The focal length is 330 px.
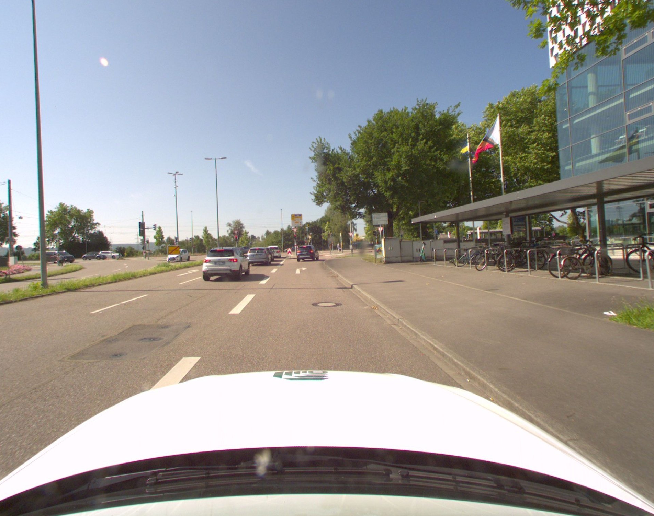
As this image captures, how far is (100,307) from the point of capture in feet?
27.9

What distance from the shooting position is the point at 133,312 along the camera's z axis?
7.77 metres

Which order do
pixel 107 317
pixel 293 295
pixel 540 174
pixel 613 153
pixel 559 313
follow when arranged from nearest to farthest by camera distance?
pixel 559 313, pixel 107 317, pixel 293 295, pixel 613 153, pixel 540 174

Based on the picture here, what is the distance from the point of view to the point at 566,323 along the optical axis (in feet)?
18.5

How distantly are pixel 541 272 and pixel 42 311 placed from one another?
15.4 m

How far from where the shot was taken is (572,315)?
6147 millimetres

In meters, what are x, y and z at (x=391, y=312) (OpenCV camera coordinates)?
(1.30, 1.12, 7.13)

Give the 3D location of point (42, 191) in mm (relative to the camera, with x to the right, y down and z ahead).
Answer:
(-10809, -2470, 11564)

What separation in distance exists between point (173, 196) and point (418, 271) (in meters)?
50.1

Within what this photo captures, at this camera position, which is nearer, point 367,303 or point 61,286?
point 367,303

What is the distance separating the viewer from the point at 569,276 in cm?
1012

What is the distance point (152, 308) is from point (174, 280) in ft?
24.0

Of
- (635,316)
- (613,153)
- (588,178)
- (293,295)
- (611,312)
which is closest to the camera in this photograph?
(635,316)

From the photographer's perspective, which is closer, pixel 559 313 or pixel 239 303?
pixel 559 313

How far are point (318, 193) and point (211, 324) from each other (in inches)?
878

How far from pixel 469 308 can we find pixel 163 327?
20.3 feet

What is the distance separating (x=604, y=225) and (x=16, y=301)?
17.9 meters

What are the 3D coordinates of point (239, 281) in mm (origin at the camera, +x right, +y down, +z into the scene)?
(-3972, 1026, 14709)

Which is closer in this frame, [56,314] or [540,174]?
[56,314]

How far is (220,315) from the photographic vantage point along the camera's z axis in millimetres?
7423

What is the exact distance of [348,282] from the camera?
13305mm

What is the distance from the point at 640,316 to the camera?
5.46 meters

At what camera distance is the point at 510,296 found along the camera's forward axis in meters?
8.12
